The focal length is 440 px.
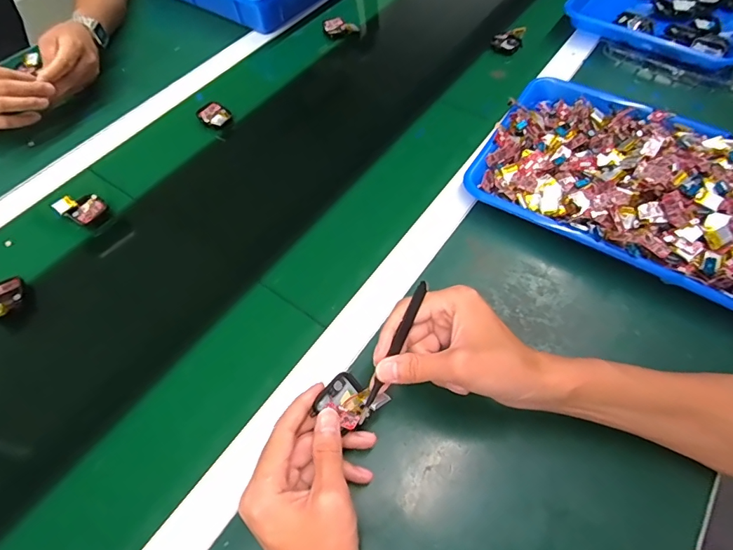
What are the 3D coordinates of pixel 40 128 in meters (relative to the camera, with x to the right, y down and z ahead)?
(-0.458, -0.206, 0.608)

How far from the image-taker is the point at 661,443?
0.345 metres

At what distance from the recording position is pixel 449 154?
0.564 m

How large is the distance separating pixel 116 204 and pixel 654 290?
60.1 centimetres

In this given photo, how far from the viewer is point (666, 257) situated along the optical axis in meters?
0.425

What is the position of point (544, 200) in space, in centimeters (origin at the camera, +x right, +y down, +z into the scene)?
(19.1, -7.9, 47.1)

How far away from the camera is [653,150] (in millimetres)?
478

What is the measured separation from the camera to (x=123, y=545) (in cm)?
34.8

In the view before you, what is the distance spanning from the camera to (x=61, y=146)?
1.952ft

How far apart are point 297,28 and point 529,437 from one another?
0.741 m

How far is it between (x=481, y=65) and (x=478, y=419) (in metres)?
0.520

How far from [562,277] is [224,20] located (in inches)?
26.90

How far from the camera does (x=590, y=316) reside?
435 mm

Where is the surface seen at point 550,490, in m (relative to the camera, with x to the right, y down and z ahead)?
(0.146, 0.171, 0.350)

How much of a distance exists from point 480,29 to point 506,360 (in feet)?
6.019

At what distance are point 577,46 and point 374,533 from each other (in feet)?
2.360

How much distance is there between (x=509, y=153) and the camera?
19.98 inches

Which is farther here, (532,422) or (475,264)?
(475,264)

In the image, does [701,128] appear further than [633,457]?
Yes

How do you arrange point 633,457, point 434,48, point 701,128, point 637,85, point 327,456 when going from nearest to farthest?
point 327,456
point 633,457
point 701,128
point 637,85
point 434,48

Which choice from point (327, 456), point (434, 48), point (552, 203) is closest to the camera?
point (327, 456)

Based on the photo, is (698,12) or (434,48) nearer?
(698,12)

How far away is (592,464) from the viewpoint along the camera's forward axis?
35.2 centimetres
